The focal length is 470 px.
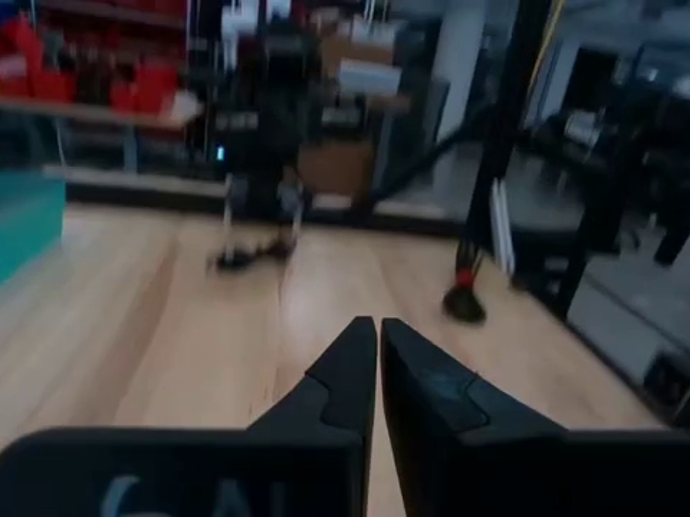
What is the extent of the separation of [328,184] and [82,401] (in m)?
2.285

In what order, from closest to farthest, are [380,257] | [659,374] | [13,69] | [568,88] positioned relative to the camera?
1. [659,374]
2. [380,257]
3. [13,69]
4. [568,88]

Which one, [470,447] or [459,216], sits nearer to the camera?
[470,447]

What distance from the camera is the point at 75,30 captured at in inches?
118.95

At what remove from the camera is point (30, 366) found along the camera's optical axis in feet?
1.138

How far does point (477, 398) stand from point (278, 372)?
338mm

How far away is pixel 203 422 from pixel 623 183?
0.739 m

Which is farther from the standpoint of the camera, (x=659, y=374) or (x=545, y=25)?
(x=545, y=25)

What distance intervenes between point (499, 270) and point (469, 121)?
24.3 cm

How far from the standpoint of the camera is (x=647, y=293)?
296.2cm

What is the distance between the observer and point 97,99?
2117 mm

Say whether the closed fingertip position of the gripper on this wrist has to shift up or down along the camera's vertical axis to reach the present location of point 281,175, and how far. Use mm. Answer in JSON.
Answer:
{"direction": "up", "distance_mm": 148}

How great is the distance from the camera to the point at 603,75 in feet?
12.440

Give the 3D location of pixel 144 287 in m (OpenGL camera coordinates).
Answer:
(-0.212, -0.031, -0.488)

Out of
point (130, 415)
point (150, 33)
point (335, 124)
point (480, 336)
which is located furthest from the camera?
point (150, 33)

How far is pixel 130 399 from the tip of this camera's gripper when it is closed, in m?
0.287

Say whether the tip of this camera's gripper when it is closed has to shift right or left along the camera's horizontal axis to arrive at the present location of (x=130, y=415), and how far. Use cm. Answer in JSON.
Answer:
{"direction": "left", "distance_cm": 15.8}

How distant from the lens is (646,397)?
1.387 feet

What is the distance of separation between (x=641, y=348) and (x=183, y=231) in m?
2.359

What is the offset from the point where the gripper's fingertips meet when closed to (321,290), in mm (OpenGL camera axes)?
(-37, -17, -434)

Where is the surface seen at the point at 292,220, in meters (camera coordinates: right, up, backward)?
(-0.082, 0.060, -0.732)

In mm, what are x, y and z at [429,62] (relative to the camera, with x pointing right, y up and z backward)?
(662, 1546, -3678)

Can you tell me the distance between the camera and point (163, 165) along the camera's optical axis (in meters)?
3.374

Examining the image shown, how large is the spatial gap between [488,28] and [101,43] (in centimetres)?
286.4

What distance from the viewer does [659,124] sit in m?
0.696

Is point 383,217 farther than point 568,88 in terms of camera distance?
No

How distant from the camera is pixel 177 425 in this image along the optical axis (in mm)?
316
